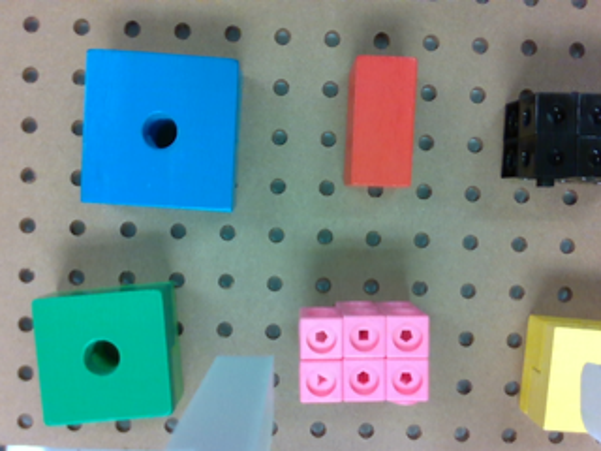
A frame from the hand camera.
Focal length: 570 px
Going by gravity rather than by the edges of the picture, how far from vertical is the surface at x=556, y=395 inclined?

approximately 87 deg

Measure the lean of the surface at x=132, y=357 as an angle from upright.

approximately 89 deg

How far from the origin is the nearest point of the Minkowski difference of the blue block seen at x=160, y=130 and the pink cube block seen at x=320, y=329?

approximately 5.7cm

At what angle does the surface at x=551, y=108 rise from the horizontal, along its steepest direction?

approximately 5 deg

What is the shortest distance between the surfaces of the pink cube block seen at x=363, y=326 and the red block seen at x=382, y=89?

approximately 5.7cm

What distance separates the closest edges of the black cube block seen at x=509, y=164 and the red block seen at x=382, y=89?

approximately 5.4cm

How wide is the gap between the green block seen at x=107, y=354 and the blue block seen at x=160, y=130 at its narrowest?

approximately 3.7cm

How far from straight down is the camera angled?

approximately 2 deg

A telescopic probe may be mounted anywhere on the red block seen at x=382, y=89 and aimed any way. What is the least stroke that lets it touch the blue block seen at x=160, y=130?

approximately 5.1cm

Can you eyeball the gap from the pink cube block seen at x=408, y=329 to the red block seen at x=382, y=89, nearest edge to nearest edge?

approximately 5.7cm

